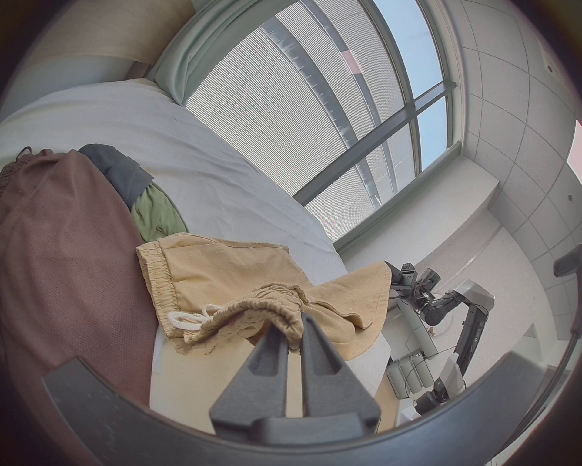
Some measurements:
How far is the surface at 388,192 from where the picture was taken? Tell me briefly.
Around 194 cm.
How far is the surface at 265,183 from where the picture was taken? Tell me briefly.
Around 100 cm.
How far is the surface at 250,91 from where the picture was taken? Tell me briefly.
Around 80 cm.
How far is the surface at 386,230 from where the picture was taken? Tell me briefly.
Around 200 cm.
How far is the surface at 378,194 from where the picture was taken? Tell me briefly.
Around 192 cm.
